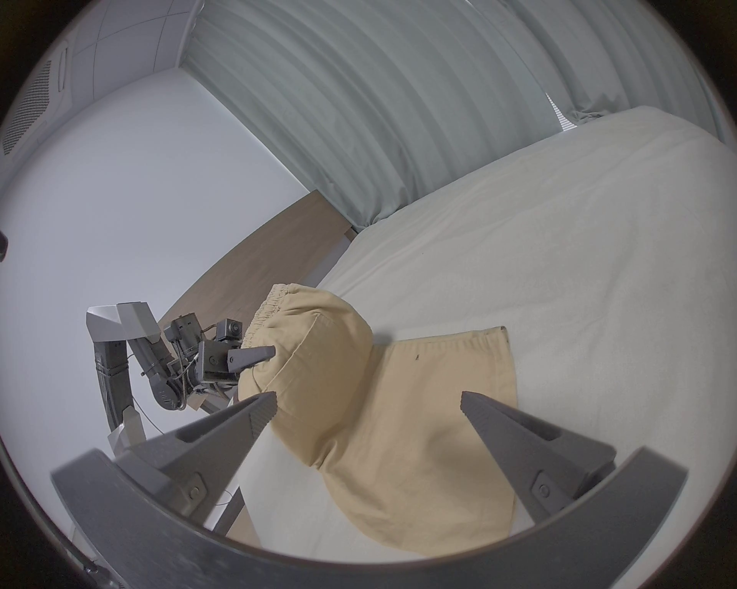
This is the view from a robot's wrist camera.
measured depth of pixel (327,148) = 110 cm
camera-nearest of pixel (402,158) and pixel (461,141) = pixel (461,141)
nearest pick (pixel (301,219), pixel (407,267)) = pixel (407,267)
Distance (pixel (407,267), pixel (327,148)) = 110 cm
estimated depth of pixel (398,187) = 111 cm
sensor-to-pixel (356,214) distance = 140 cm
